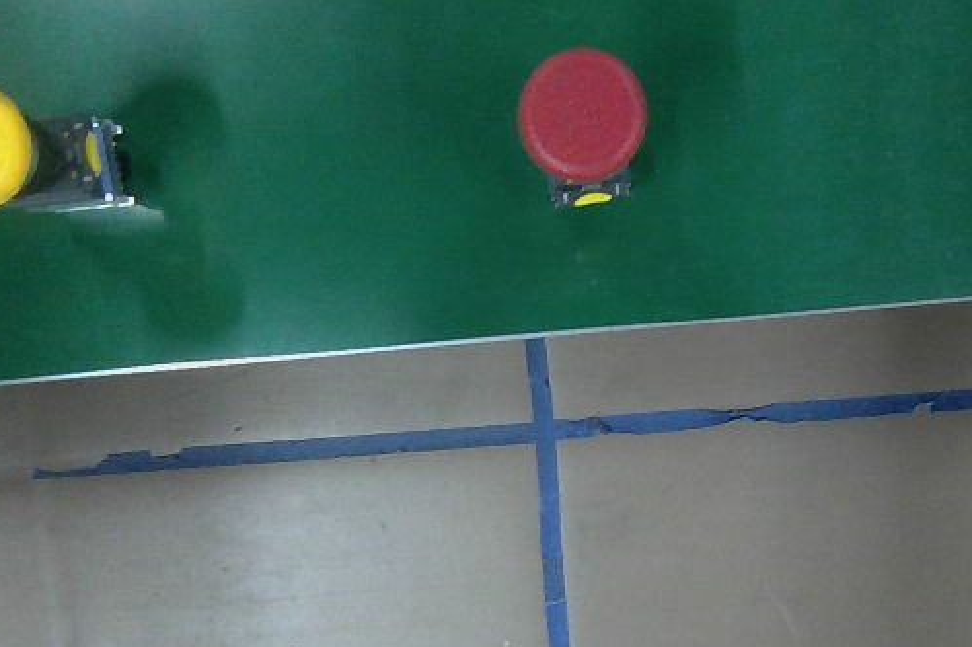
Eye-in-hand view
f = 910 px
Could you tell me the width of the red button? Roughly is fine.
42 millimeters
